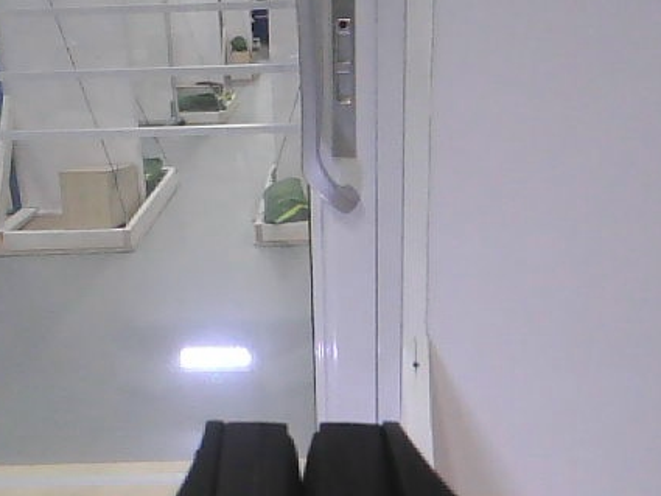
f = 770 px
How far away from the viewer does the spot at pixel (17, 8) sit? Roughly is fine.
It's about 83 cm away.

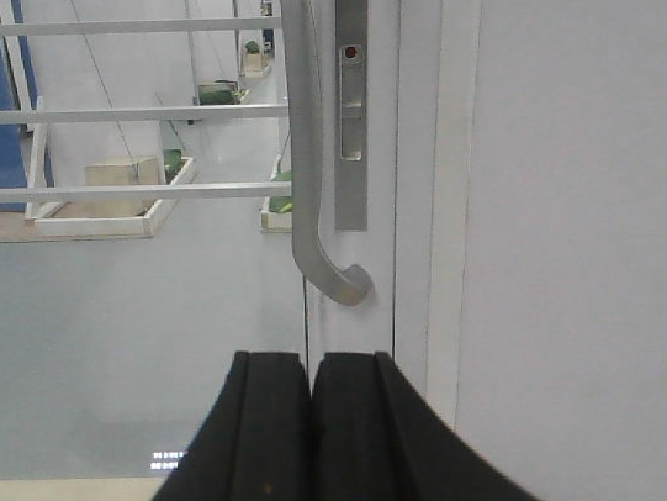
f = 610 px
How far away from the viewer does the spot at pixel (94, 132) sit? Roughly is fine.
It's about 50 cm away.

